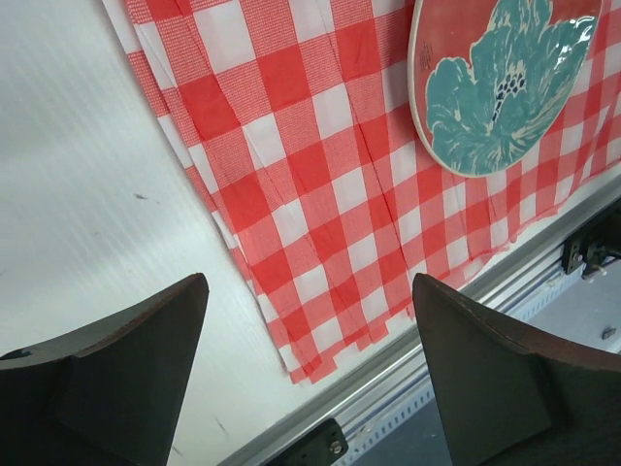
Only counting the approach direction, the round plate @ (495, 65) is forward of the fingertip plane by 22.5 cm.
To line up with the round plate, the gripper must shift right.
